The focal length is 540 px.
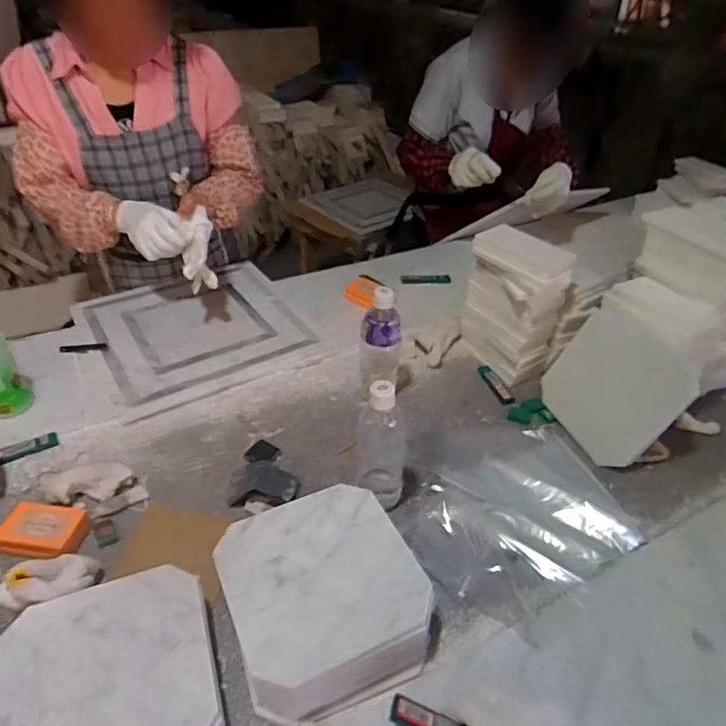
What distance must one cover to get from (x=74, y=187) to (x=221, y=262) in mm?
348

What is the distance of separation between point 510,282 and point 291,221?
150.1 cm

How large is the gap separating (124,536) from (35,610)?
15.1cm

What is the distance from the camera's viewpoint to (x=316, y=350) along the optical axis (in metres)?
1.04

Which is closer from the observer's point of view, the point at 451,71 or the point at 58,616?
the point at 58,616

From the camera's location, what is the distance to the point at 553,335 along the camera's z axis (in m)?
0.97

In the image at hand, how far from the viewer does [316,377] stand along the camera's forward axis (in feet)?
3.32

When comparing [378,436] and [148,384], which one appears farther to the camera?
[148,384]

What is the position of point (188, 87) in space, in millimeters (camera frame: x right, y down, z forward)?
(-350, -553, 1086)

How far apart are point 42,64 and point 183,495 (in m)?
0.86

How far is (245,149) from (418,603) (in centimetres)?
98.7

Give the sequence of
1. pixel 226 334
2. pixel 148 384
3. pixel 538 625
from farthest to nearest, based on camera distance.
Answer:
pixel 226 334, pixel 148 384, pixel 538 625

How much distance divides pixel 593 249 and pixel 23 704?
5.000 ft

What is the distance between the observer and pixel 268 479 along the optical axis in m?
0.76

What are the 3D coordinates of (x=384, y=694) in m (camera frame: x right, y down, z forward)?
(0.022, 0.346, 0.564)

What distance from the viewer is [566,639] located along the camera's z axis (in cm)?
61.5

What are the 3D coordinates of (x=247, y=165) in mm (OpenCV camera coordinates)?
(-253, -430, 1179)

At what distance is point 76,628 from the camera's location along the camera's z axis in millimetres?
560

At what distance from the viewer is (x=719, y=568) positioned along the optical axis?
0.69 m

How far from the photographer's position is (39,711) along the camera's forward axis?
1.646 ft

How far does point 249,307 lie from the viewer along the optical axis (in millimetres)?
1133

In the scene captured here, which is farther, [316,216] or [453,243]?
[316,216]

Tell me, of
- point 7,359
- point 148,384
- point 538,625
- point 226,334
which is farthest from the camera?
point 226,334
